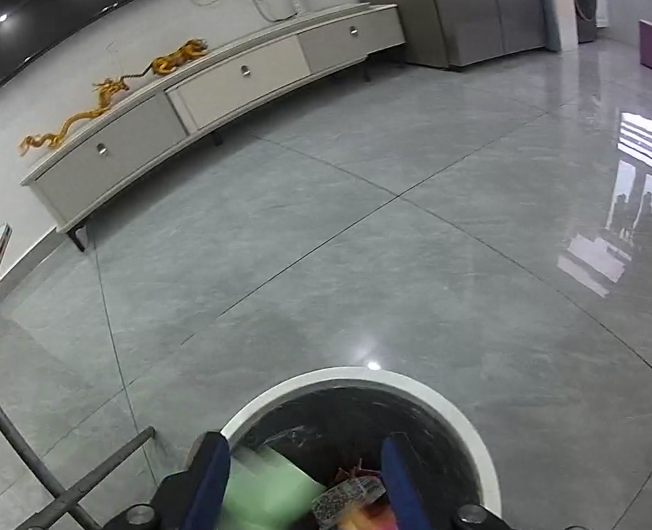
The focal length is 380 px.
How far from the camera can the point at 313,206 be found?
1025 millimetres

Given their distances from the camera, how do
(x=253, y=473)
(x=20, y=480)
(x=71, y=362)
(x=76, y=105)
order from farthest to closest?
1. (x=76, y=105)
2. (x=71, y=362)
3. (x=20, y=480)
4. (x=253, y=473)

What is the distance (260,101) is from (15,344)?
1.38 metres

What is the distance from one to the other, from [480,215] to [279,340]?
541mm

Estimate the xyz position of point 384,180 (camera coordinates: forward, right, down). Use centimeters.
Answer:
(103.6, 16.3, -24.0)

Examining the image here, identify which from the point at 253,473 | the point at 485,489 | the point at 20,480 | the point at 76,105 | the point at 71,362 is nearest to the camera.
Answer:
the point at 485,489

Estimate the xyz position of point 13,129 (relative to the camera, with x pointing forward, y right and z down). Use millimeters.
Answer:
(1148, -1295, -682)

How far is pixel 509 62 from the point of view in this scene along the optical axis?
1.70 meters

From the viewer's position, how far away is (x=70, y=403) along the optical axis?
74.6 cm

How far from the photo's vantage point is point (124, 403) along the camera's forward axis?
70.2 cm

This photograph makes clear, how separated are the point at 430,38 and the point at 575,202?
1.25 metres

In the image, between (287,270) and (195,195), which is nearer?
(287,270)

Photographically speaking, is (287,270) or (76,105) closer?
(287,270)

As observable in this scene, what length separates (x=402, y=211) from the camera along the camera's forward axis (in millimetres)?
913

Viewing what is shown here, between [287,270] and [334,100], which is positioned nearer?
[287,270]

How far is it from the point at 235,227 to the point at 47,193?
811 mm

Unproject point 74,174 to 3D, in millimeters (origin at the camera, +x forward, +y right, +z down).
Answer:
(1185, -925, -394)

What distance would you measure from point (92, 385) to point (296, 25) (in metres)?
1.56

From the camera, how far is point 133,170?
1.34 metres

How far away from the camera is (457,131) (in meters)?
1.17

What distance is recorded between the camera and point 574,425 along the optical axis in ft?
1.50

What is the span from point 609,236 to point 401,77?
1328 mm

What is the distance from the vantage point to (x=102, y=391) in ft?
2.44
